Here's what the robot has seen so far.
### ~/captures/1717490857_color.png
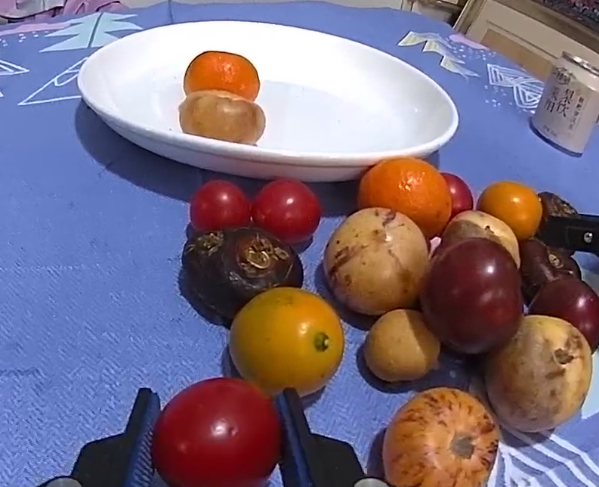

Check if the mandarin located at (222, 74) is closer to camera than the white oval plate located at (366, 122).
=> Yes.
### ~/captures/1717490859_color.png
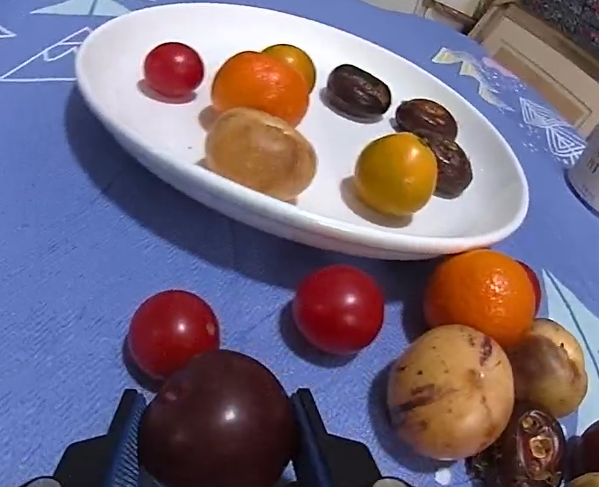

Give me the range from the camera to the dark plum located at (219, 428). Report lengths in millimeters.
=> 93
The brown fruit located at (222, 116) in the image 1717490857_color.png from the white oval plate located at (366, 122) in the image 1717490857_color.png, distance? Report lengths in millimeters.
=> 138
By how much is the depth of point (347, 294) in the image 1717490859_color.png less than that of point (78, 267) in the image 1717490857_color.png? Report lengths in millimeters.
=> 35
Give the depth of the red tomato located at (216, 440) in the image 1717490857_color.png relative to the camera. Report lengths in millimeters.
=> 93
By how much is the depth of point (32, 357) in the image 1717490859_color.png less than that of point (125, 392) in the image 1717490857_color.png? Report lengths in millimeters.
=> 23
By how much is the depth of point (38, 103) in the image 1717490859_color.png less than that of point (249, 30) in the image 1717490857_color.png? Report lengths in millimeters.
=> 175
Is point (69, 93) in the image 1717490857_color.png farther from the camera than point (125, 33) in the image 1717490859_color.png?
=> Yes.
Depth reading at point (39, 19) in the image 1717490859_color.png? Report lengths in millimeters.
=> 292
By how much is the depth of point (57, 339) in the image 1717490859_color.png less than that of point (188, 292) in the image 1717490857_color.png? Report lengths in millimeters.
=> 56
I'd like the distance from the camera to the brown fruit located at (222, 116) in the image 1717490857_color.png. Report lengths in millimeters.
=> 225
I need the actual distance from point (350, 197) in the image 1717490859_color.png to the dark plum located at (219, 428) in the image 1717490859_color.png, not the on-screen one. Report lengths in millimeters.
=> 147
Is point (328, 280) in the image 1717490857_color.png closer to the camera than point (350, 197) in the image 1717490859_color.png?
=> Yes.
